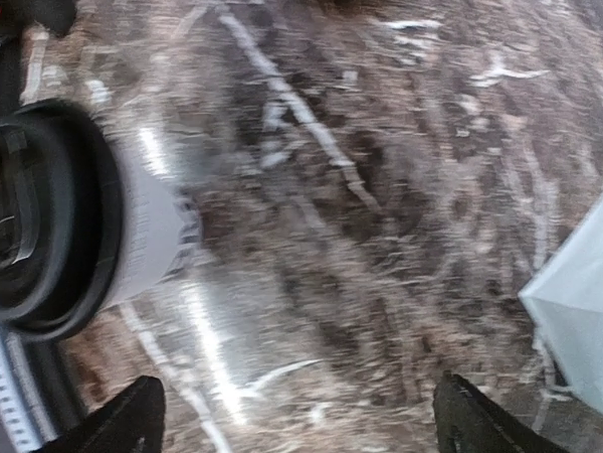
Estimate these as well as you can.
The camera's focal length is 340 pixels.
Seen from the camera, pixel 148,247 lies further off than the cup at pixel 77,223 by about 1.8 in.
Pixel 262,446 is at a depth of 7.7 in.
Measured in 3D, the distance from pixel 170,19 to the cup at pixel 77,223 is 8.1 in.
Between pixel 134,361 and pixel 361,413, the distance is 6.1 in.
Pixel 361,413 is at a depth of 7.6 in.
The depth at pixel 412,69 is 8.1 in.
